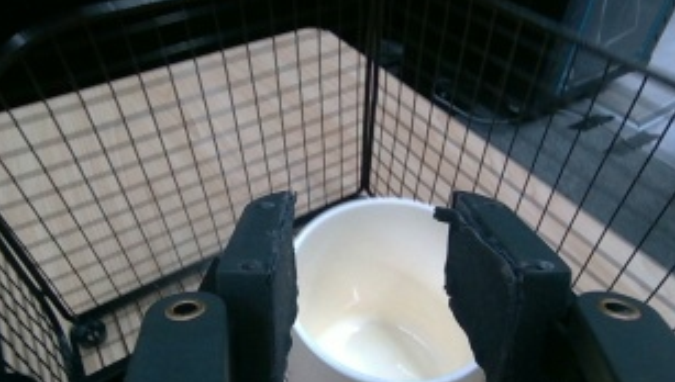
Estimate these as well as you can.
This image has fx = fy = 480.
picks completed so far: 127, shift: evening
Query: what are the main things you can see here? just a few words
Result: black wire basket, white cup, dark gripper fingers
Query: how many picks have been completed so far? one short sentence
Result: 127 picks have been completed so far.
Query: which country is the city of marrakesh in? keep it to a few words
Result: morocco
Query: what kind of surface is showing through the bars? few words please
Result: a light wood-look surface
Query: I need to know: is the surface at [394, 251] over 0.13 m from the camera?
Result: Yes.
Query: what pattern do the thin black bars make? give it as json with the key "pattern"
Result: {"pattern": "grid"}
